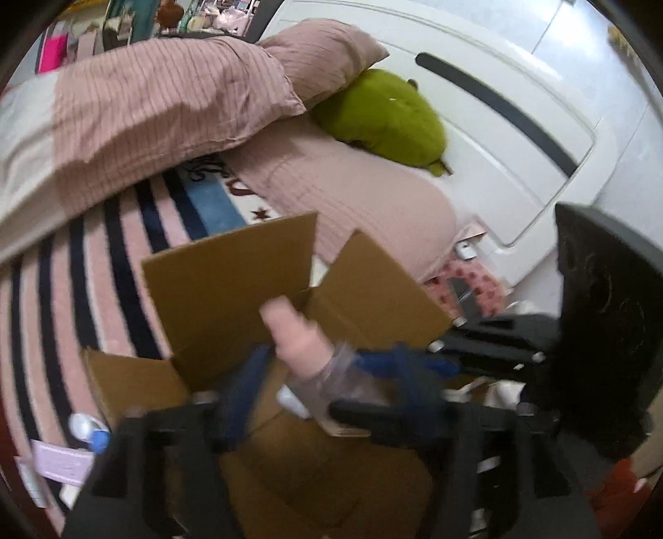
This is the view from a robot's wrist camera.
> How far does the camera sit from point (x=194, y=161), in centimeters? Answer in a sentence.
The camera sees point (x=194, y=161) at a depth of 44 centimeters.
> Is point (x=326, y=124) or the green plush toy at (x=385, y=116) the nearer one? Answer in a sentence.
Of point (x=326, y=124) and the green plush toy at (x=385, y=116), the one in front from the camera's view is the green plush toy at (x=385, y=116).
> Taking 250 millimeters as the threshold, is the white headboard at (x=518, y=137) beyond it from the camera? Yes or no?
yes
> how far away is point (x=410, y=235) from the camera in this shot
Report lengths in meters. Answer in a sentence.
In camera coordinates, point (x=410, y=235) has a depth of 0.37 meters.
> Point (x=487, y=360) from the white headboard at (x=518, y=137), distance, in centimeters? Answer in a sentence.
From point (x=487, y=360) to the white headboard at (x=518, y=137) it is 63 centimeters.
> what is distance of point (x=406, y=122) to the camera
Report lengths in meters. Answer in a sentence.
The camera is separated from point (x=406, y=122) by 0.46 meters.
